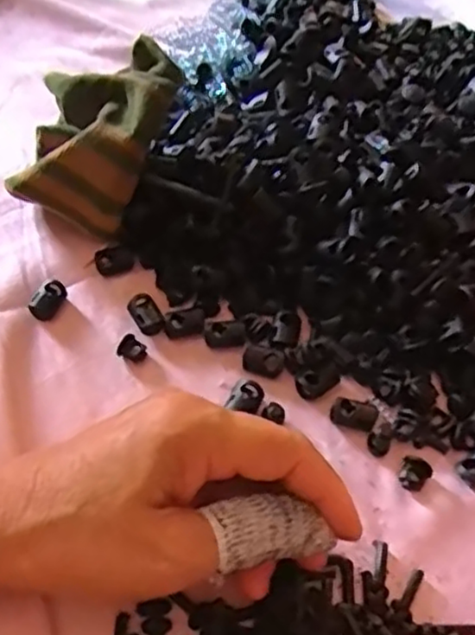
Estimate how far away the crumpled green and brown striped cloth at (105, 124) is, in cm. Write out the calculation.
Endpoints: (145, 34), (64, 217)
True size ≈ 10.7 cm
Apparent size = √((145 - 64)² + (217 - 34)²) = 200 px
Focal length ≈ 680 px
Depth = focal length × true size / apparent size = 680 × 10.7 / 200 = 36.4 cm
